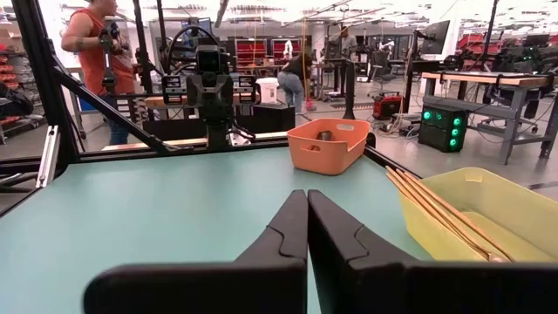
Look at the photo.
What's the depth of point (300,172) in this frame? Around 61 cm
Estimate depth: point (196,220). Around 44 cm
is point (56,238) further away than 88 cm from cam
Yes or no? No
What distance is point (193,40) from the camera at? Around 60 cm
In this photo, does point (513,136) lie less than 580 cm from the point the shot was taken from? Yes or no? Yes
